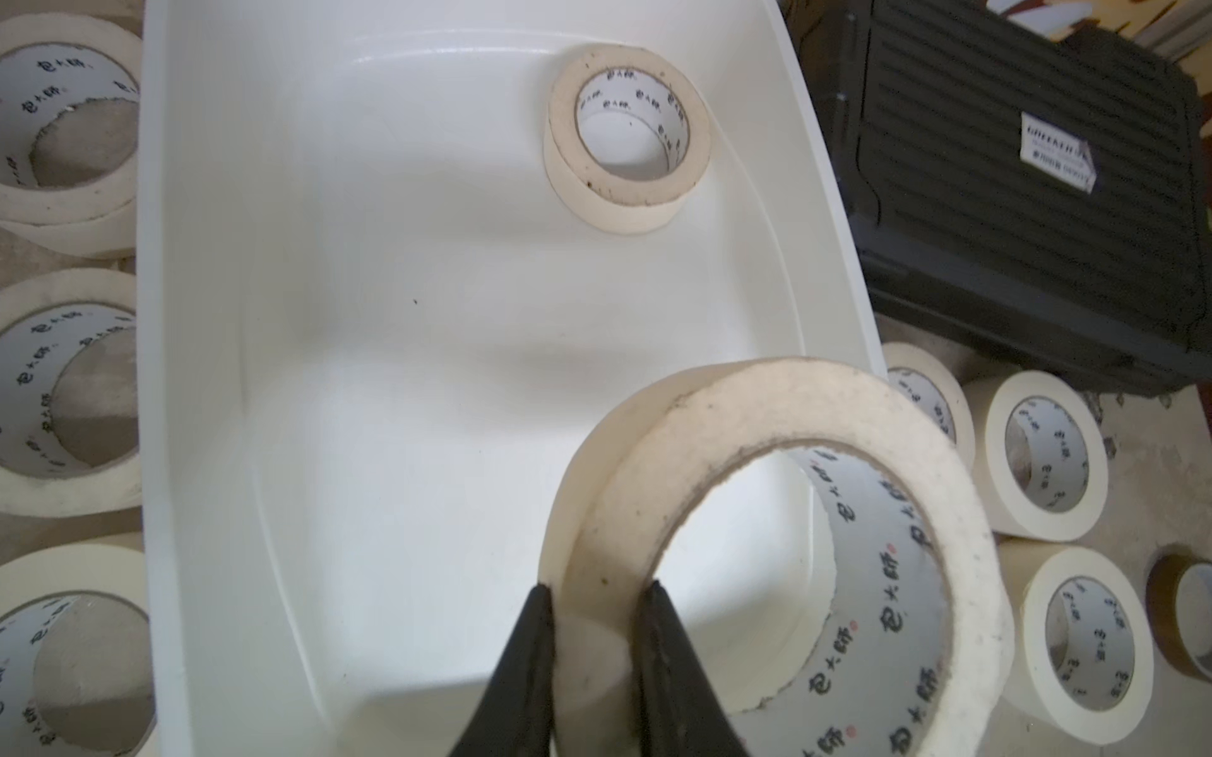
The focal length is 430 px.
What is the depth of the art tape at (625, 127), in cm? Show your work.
Actual size ≈ 11.9 cm
Edges: (571, 209), (673, 67)
Size in pixels = sqrt((673 - 571)^2 + (209 - 67)^2) = 175 px
Distance from the camera = focal length * actual size / size in pixels = 430 * 11.9 / 175 = 29.2 cm
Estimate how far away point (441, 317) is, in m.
0.272
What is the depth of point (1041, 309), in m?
0.290
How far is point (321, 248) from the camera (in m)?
0.261
